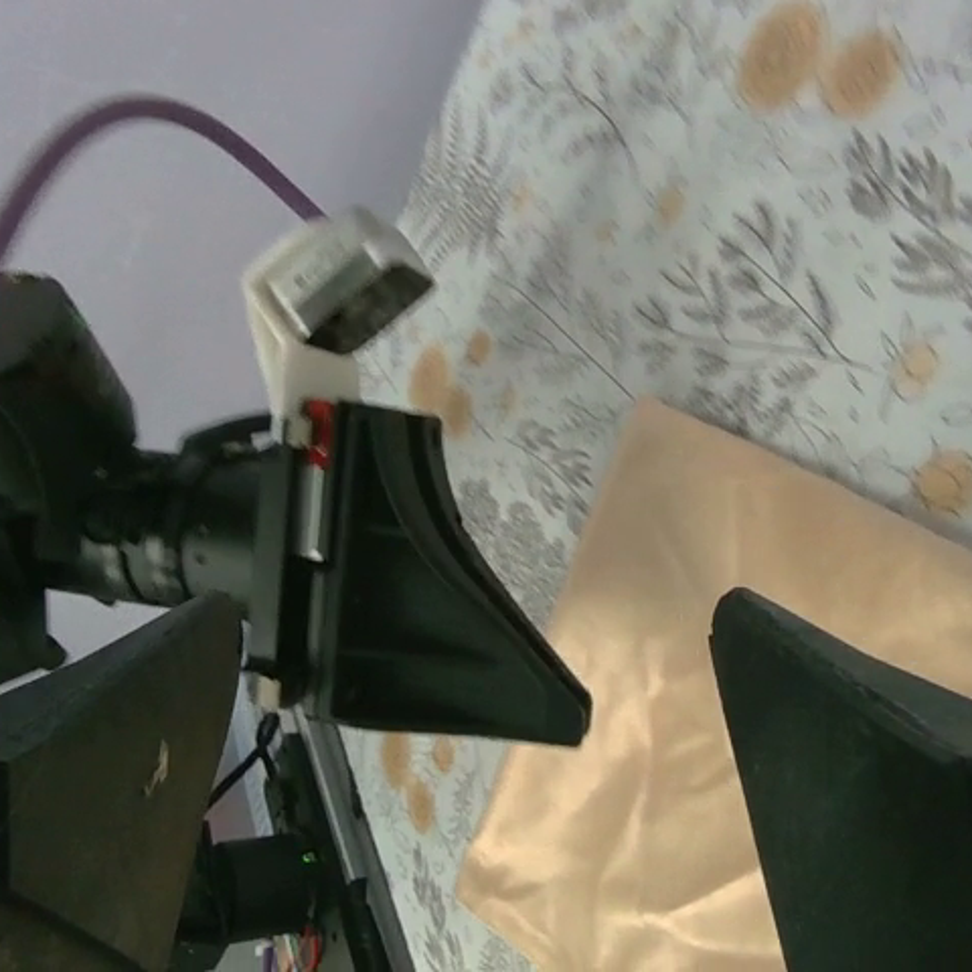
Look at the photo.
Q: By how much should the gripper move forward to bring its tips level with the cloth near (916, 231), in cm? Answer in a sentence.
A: The axial distance from the jaws to the cloth near (916, 231) is 15.4 centimetres.
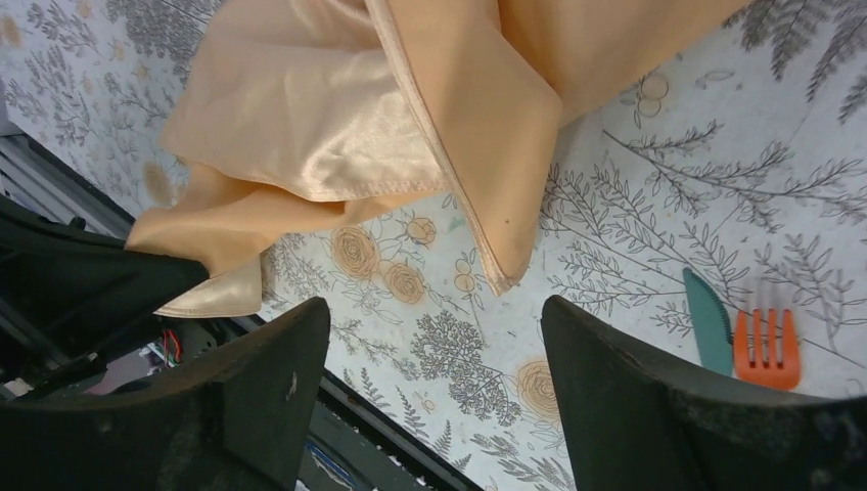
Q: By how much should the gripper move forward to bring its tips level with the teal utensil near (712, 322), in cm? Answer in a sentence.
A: The axial distance from the jaws to the teal utensil near (712, 322) is 1.8 centimetres.
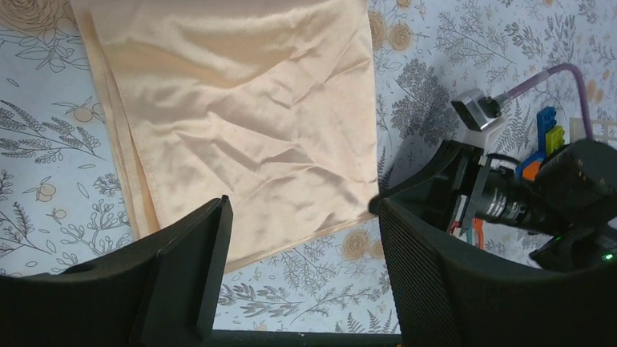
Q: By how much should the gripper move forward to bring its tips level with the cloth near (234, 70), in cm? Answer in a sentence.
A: The axial distance from the jaws to the cloth near (234, 70) is 16.1 centimetres.
